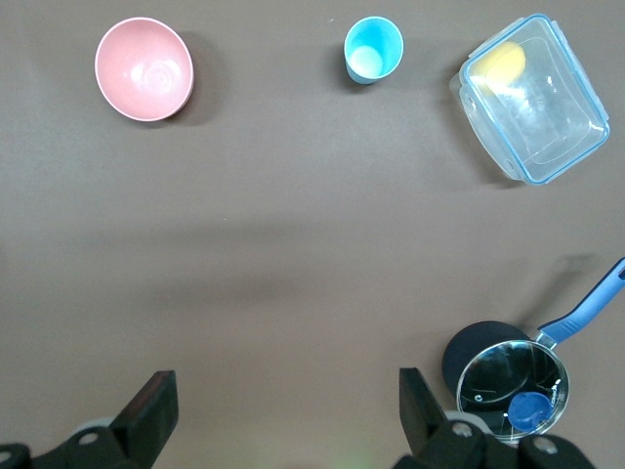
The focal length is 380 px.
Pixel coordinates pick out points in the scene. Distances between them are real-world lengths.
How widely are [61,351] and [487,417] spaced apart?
0.73 meters

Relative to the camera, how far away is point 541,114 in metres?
0.54

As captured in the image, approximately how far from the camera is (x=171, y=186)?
1.961 ft

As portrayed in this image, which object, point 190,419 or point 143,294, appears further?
point 190,419

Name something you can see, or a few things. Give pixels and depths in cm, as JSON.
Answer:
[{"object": "black saucepan", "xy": [508, 376], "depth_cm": 61.9}]

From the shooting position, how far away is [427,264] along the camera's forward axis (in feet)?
2.04

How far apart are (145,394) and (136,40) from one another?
1.851ft

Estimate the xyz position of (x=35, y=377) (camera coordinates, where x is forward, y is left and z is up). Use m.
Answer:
(0.657, 0.490, -0.249)

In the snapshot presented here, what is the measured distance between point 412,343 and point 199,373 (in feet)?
1.22

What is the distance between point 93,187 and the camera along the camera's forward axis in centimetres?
59.8

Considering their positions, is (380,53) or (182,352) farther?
(182,352)

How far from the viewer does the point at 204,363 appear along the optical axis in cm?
65.3

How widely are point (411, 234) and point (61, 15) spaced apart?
624 mm

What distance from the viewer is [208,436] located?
2.226ft

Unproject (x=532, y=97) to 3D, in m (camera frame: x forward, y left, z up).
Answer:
(0.541, -0.315, 0.201)

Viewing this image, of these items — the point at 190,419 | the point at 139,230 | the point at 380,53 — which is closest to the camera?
the point at 380,53

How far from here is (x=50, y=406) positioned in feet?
2.19

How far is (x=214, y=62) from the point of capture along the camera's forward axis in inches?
22.24
